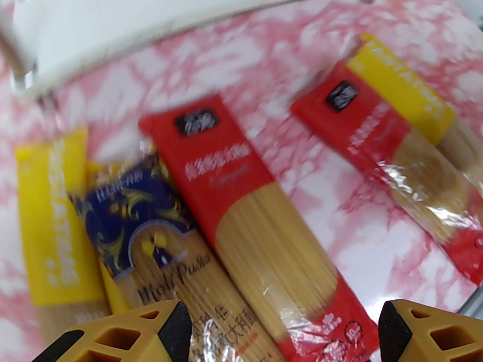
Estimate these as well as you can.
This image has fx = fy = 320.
Ignoring left-right and up-down, how far ahead of the fingers along the gripper's pointing direction is the red bag near [265, 246]? A rough figure will do. Tell me briefly.
Answer: That'd be 5 in.
what's the side-to-side gap from the fingers to the wide yellow pack near [63, 274]
A rough figure will do. Tell me briefly.
Answer: 7 in to the left.
What's the approach distance from the fingertips to the wide yellow pack near [63, 274]? A rough figure will do. Tell me briefly.
Answer: 3 in forward.
